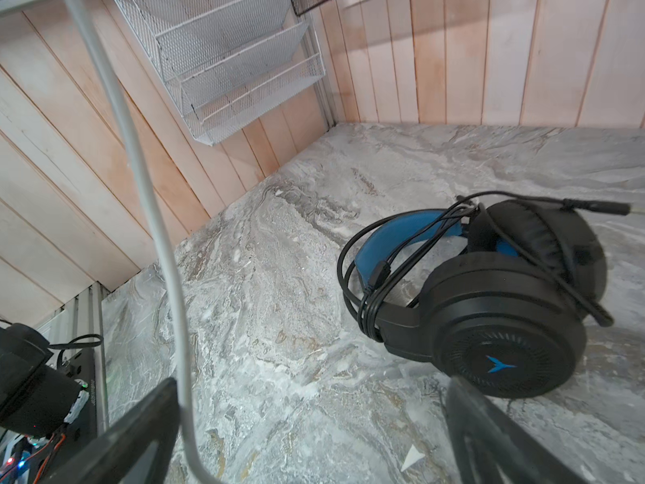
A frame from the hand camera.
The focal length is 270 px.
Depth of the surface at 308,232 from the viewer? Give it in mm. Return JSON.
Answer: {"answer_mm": 450}
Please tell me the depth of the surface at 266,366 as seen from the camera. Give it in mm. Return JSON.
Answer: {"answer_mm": 302}
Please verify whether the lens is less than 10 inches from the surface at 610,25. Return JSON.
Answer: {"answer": false}
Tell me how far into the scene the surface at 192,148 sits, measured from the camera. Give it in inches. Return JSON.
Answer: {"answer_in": 24.8}
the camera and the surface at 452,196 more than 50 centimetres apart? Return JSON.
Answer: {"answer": false}
